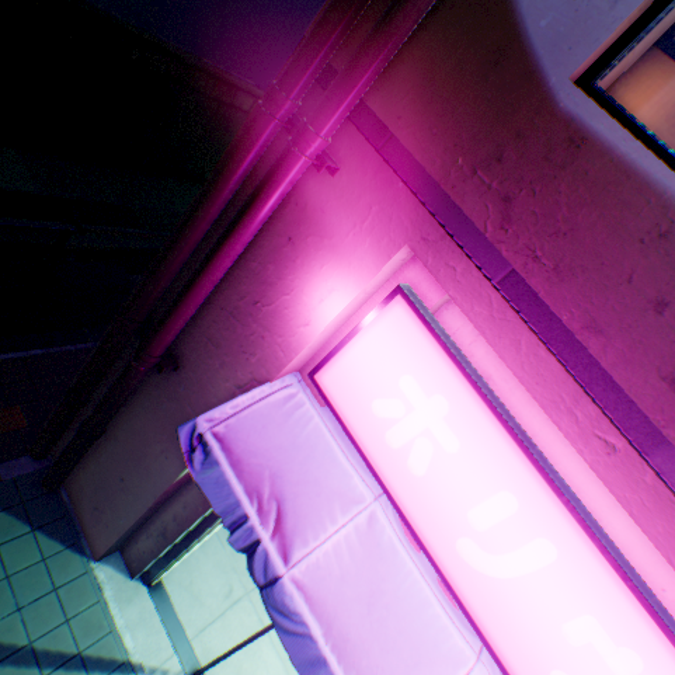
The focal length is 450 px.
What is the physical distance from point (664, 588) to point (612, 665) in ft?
1.97

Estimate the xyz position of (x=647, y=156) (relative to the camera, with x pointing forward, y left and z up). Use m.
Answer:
(2.16, -1.65, 0.96)

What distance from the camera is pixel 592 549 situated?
8.81 ft

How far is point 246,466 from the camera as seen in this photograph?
11.9 ft

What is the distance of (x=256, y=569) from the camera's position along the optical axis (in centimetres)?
337

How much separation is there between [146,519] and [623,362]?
17.2 ft

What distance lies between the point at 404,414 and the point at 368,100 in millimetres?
2279

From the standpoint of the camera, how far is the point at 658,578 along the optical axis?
290 centimetres

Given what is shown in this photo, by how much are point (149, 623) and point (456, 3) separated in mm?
6907

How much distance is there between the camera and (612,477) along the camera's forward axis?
2494mm

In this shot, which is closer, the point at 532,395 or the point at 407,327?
the point at 532,395

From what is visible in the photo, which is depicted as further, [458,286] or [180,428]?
[180,428]

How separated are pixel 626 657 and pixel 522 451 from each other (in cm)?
125

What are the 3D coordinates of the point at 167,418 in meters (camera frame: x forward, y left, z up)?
(4.76, 1.67, -0.78)

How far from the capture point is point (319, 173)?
3155 millimetres

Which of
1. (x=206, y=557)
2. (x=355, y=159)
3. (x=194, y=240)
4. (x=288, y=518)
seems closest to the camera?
(x=355, y=159)

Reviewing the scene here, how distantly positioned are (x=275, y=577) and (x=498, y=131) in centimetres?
328

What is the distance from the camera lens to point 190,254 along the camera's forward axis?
3.94 meters

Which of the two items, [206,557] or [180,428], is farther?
[206,557]

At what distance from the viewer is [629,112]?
267 cm

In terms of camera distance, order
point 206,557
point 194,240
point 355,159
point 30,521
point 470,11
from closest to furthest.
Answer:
point 470,11 < point 355,159 < point 194,240 < point 30,521 < point 206,557

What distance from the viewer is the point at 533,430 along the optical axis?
3224 mm

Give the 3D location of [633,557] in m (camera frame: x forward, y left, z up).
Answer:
(2.97, -1.97, -1.44)
